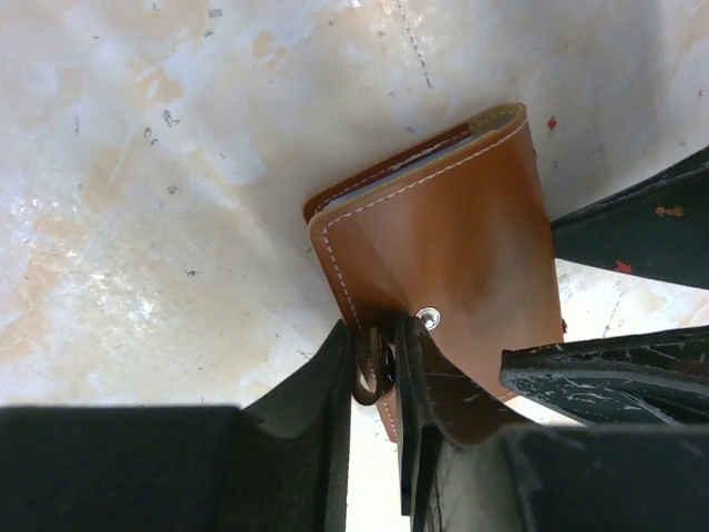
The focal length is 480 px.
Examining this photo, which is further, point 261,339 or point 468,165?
point 261,339

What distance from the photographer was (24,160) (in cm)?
12.3

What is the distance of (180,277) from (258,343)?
0.113 ft

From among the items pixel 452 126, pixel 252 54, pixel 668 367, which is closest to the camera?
pixel 668 367

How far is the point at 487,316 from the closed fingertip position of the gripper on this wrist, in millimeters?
38

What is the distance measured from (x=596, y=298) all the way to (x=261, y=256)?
0.139m

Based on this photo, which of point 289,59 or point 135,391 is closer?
point 289,59

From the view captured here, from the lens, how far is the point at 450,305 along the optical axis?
151 mm

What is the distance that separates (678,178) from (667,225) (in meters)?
0.017

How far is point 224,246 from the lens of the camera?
0.477 feet

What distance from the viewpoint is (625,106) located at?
0.519ft

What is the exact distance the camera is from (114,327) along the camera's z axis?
5.83 inches

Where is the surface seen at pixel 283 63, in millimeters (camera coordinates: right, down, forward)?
(-19, -54, 128)

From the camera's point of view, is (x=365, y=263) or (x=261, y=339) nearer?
(x=365, y=263)

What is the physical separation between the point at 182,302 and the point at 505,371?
0.100 metres

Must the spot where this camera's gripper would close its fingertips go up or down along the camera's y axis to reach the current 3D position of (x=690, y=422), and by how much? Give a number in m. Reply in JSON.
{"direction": "down", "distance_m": 0.018}

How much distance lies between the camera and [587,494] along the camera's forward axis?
30 millimetres

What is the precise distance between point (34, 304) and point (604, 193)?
19.0 cm

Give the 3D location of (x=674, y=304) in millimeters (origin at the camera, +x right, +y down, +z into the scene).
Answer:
(146, 17, 210)

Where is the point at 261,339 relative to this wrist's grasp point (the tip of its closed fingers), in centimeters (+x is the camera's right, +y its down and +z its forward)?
(-3.9, 0.5, 1.4)

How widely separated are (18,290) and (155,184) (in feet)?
0.160

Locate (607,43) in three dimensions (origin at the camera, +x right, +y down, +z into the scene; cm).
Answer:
(8.1, -7.1, 14.7)

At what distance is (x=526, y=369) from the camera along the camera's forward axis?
13.1cm

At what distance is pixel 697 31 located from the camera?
153mm

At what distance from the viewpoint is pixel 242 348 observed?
6.40 inches

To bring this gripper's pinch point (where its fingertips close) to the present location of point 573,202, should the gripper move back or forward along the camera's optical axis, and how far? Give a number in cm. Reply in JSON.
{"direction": "forward", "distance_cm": 2.1}

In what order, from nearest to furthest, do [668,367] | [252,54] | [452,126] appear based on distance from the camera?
[668,367] → [252,54] → [452,126]
